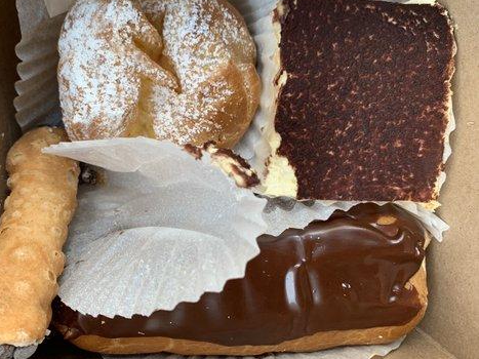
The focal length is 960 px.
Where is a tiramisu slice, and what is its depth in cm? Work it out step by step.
Location: (360, 100)
Opposite edges: (352, 198), (368, 1)
Size in pixels = sqrt((368 - 352)^2 + (198 - 1)^2) = 198 px
Actual size ≈ 7.6 cm
Depth = focal length * actual size / size in pixels = 960 * 7.6 / 198 = 36.8 cm
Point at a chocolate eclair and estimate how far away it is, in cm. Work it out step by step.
Location: (287, 295)
Opposite edges: (78, 345), (423, 262)
Size in pixels = sqrt((423 - 78)^2 + (345 - 262)^2) = 355 px
Actual size ≈ 13.3 cm
Depth = focal length * actual size / size in pixels = 960 * 13.3 / 355 = 36.0 cm
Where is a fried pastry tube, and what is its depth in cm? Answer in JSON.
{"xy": [24, 252], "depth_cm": 34.5}
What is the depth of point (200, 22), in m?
0.366
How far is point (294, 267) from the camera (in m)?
0.358
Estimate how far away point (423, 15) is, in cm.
37.4
